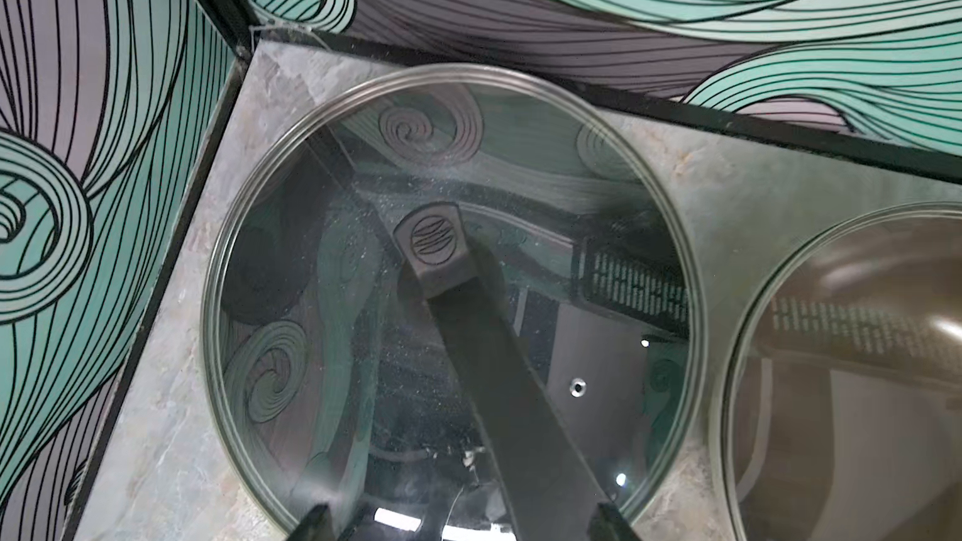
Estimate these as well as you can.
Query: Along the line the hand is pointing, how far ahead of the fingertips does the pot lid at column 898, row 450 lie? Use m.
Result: 0.160 m
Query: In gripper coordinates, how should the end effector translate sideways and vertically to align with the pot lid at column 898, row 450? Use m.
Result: Right 0.322 m / down 0.157 m
